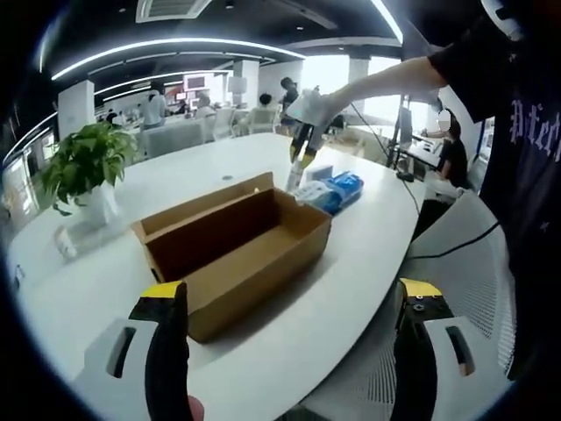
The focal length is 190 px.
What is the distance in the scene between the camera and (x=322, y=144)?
422 millimetres

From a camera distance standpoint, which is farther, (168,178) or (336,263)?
(168,178)

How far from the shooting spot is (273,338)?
213 mm

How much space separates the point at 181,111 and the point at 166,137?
4.510 metres

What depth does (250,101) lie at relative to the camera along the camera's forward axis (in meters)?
5.539

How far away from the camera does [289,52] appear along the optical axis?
4207 mm

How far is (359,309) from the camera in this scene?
0.255 m

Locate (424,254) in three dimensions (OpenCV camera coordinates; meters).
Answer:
(0.274, 0.103, 0.290)

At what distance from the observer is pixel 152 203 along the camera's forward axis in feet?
1.556

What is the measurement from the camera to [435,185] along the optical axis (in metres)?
1.463

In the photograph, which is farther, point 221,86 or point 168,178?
point 221,86

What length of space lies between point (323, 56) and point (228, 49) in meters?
2.813

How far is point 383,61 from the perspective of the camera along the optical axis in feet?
10.666

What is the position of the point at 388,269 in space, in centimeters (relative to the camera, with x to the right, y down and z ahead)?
(20.7, 13.6, 32.6)

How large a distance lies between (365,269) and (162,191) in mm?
646

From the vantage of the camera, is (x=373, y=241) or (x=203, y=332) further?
(x=373, y=241)

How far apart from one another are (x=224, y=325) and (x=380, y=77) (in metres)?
0.528

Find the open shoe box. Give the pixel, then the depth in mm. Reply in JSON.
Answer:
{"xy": [231, 250], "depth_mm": 352}
